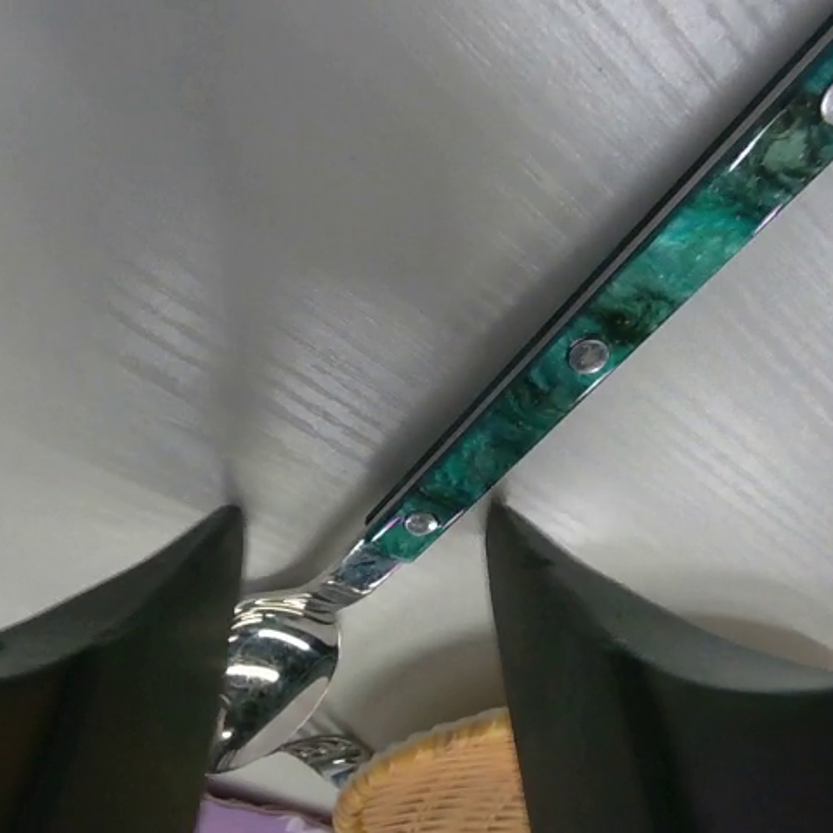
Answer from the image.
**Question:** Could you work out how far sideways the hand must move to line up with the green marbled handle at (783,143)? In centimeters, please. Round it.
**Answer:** right 6

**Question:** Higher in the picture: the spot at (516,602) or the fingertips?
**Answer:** the fingertips

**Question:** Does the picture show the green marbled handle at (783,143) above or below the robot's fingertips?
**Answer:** above

